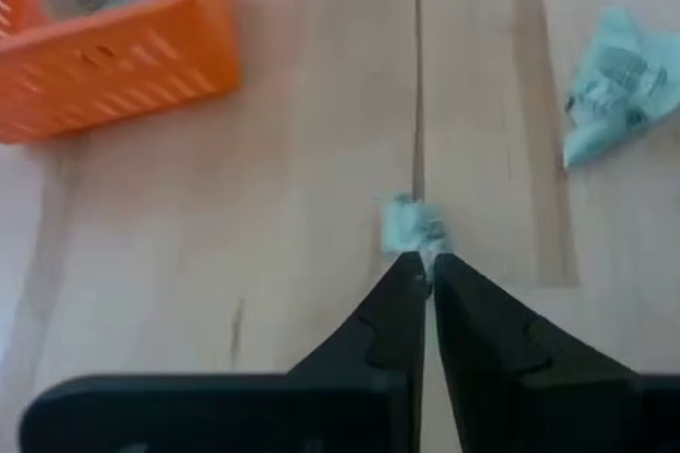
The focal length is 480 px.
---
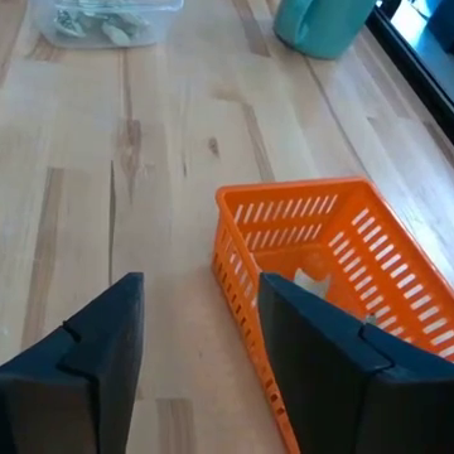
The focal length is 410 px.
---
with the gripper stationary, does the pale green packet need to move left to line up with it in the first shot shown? Yep
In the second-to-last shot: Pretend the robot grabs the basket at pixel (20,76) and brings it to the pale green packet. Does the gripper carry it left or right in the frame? Right
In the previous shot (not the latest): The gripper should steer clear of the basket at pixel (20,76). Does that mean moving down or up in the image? Down
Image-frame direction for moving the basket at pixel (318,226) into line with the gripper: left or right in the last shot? Left
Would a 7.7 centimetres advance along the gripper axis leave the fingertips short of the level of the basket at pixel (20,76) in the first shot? Nope
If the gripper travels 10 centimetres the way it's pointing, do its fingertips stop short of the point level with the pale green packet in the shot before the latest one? Nope
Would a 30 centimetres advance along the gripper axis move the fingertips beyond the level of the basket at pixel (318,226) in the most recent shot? Yep
